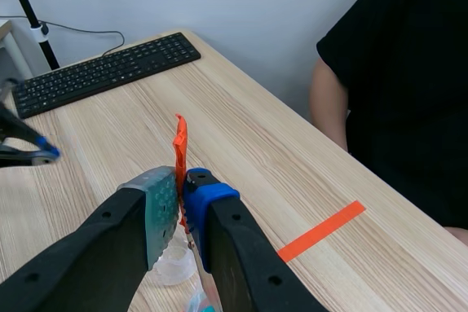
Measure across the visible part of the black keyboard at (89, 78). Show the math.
Real span ~ 41.6 cm
Edges: (15, 103), (191, 44)
Span in the image = sqrt((191 - 15)**2 + (103 - 44)**2) = 186 px
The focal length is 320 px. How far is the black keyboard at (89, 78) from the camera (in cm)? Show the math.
Depth = focal length * real span / span in the image = 320 * 41.6 / 186 = 71.6 cm
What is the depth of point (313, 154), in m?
0.557
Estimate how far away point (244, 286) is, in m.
0.067
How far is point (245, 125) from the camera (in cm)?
61.0
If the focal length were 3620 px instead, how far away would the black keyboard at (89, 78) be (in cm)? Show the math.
Depth = focal length * real span / span in the image = 3620 * 41.6 / 186 = 809.6 cm
